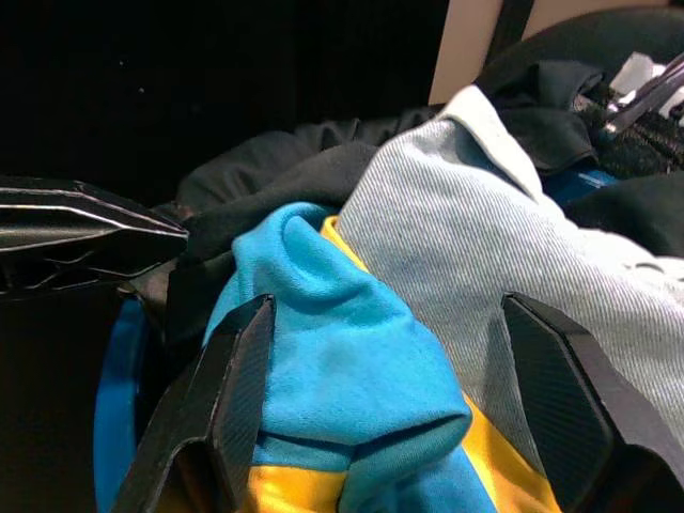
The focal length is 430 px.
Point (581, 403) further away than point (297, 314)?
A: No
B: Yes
A
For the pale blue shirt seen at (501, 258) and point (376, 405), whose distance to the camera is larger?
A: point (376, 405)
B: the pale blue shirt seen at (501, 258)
B
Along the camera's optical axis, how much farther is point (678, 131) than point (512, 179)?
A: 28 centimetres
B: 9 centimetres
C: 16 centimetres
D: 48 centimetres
B
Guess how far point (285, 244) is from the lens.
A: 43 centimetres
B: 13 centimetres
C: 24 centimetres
B
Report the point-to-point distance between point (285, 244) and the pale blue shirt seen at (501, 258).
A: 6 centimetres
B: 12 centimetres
A
